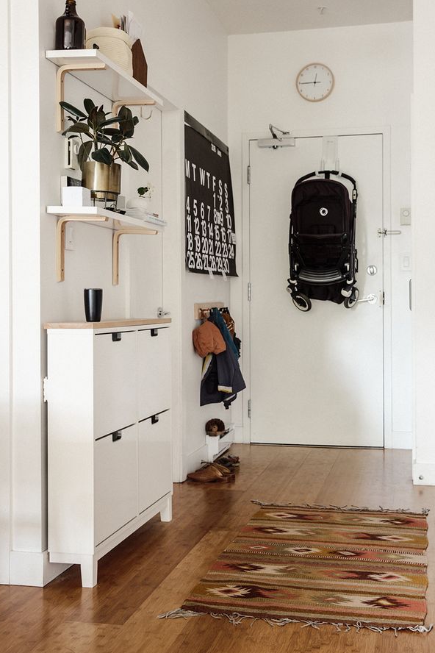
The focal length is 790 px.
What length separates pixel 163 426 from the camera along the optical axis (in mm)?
3406

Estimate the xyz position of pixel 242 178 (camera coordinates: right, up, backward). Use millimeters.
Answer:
(174, 1046, -5532)

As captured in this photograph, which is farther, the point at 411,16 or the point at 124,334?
the point at 411,16

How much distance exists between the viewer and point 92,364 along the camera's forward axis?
8.67 feet

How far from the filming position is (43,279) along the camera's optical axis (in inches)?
107

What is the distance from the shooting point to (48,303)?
2764 mm

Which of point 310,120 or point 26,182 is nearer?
point 26,182

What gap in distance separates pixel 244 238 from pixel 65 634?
3633 millimetres

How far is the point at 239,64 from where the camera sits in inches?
219

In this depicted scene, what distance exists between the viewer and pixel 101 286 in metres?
3.28

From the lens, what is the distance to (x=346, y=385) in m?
5.35

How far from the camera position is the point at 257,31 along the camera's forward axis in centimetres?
548

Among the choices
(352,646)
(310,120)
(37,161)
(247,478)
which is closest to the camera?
(352,646)

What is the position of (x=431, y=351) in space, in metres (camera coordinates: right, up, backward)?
(1.14, -0.13, -4.19)

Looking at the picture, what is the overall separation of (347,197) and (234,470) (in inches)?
76.8

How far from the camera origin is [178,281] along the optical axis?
4291 mm

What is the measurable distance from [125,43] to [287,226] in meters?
2.56

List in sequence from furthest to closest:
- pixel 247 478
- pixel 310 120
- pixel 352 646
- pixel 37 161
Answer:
pixel 310 120 > pixel 247 478 > pixel 37 161 > pixel 352 646

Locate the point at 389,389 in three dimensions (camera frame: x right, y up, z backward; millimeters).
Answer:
(1153, -420, -5271)

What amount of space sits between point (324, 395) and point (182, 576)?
2.78m

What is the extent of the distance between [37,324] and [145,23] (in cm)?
186

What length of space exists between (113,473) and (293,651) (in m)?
0.94

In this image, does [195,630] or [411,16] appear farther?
[411,16]
